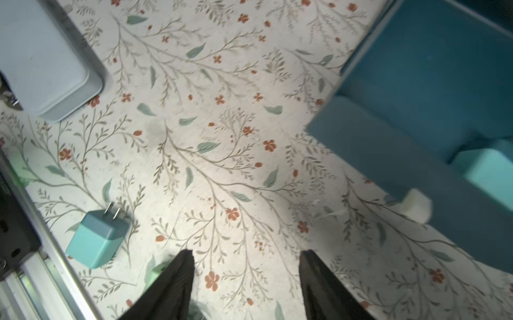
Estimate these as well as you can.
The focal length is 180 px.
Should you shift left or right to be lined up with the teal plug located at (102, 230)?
left
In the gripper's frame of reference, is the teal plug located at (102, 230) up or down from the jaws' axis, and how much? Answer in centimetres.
down 6.4
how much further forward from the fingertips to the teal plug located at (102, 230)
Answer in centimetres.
7.7
